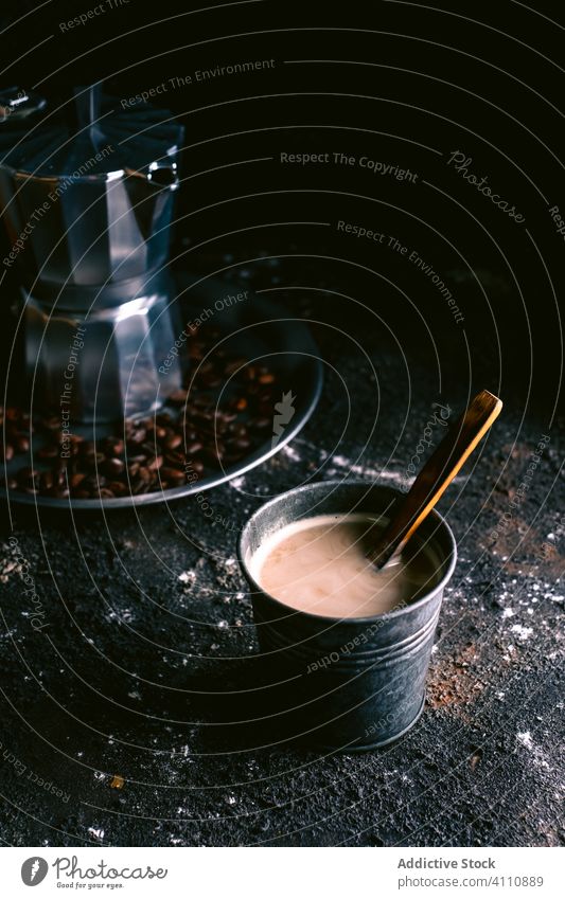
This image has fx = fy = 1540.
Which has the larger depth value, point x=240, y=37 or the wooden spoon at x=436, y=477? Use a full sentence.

In terms of distance to the camera, between point x=240, y=37 and the wooden spoon at x=436, y=477 the larger belongs to point x=240, y=37.

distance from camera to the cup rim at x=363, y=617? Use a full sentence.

The cup rim at x=363, y=617 lies at roughly 21.4 inches from the camera.

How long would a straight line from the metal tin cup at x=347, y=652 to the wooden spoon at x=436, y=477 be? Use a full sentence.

The distance separating the metal tin cup at x=347, y=652 and the wooden spoon at x=436, y=477 is roughly 3.0 inches.

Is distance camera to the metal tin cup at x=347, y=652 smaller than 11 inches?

No

